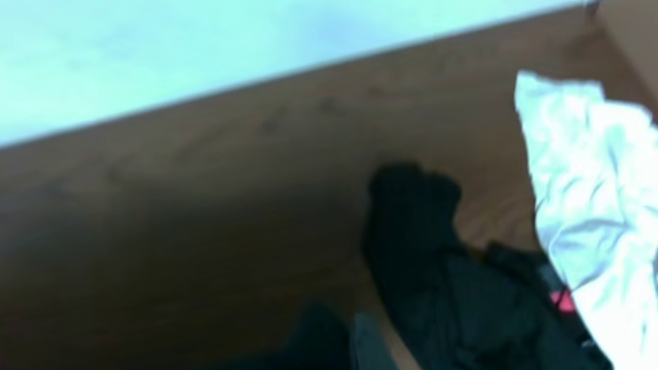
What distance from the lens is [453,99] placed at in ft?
2.07

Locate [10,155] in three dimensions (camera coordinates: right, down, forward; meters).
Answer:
(-0.497, -0.046, 0.688)

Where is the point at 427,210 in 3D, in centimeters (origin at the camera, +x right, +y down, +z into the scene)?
(12.2, 3.1, 52.8)

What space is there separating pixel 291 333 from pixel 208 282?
12.6cm

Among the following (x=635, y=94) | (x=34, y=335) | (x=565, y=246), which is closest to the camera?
(x=565, y=246)

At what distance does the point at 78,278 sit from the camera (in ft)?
1.89

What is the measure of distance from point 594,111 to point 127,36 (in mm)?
630

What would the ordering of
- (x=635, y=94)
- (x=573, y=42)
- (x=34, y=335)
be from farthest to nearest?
(x=573, y=42), (x=635, y=94), (x=34, y=335)

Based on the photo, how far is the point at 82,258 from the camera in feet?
1.94

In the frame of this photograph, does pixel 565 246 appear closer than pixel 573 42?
Yes

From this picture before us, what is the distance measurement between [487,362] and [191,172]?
17.94 inches

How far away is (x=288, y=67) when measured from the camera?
2.235 feet

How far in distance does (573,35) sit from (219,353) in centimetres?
68.3

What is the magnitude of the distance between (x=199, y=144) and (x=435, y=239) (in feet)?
1.21

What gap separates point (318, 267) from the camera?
54.2 cm

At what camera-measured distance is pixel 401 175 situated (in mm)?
550

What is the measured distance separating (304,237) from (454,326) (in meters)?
0.21

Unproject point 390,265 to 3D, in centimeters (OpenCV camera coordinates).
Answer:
(7.2, 9.4, 50.4)

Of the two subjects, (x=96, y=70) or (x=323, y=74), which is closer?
(x=96, y=70)

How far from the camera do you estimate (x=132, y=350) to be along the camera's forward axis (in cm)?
52.4

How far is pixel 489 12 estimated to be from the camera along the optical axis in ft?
2.19

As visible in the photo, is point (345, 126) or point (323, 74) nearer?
point (345, 126)

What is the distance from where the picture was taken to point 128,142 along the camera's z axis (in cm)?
67.1
